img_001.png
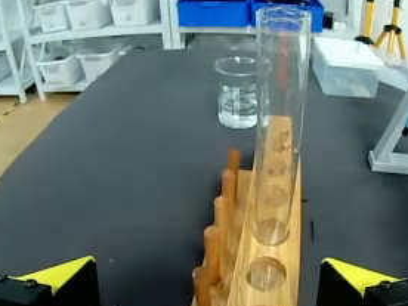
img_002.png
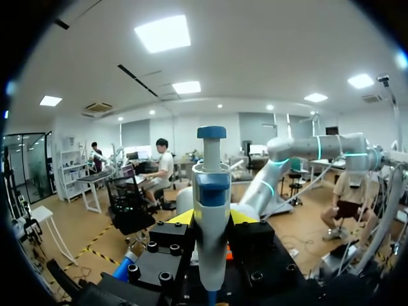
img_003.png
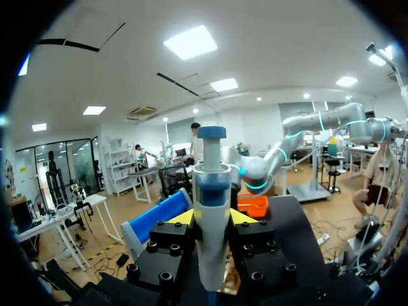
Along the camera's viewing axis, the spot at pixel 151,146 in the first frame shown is 401 mm out.
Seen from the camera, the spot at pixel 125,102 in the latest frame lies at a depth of 2799 mm.
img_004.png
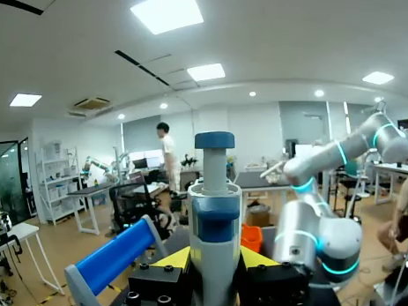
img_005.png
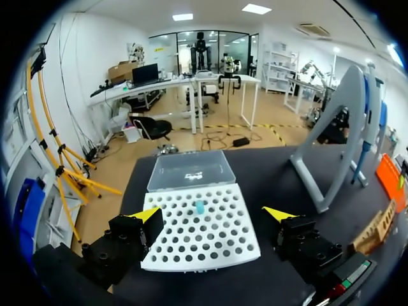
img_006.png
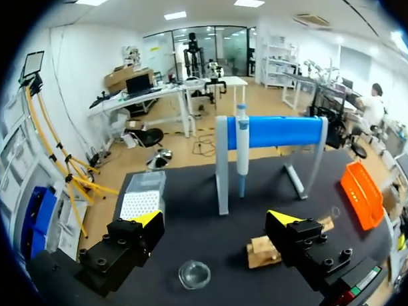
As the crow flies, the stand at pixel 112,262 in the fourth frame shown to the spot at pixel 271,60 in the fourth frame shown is 3385 mm.
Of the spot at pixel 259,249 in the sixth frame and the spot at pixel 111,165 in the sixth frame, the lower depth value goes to the spot at pixel 259,249 in the sixth frame.
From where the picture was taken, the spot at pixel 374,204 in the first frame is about 294 mm away.
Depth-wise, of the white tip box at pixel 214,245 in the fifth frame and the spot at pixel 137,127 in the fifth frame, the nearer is the white tip box at pixel 214,245 in the fifth frame.
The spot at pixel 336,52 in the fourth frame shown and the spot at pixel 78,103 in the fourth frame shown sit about 5013 mm from each other.
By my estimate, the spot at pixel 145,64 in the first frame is 656 mm from the camera.
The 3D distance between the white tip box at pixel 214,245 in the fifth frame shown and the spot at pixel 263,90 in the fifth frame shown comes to 4782 mm.
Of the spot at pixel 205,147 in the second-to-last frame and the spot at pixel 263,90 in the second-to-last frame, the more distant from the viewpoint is the spot at pixel 263,90 in the second-to-last frame.
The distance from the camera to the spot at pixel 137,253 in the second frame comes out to 1196 mm.
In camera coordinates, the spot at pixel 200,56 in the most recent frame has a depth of 2482 mm.
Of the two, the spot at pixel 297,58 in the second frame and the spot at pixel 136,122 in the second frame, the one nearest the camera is the spot at pixel 297,58 in the second frame.
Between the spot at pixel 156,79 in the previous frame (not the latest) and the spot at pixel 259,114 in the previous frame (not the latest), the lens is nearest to the spot at pixel 156,79 in the previous frame (not the latest).
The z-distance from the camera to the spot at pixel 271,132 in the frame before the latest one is 1867 mm.
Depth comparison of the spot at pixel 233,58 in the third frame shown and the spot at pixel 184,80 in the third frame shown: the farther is the spot at pixel 184,80 in the third frame shown.
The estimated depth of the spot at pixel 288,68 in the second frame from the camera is 1764 mm.
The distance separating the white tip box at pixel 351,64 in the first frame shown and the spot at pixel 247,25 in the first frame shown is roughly 1373 mm.
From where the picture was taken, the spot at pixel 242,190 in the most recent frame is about 332 mm away.
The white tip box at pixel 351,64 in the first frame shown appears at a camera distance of 454 mm.
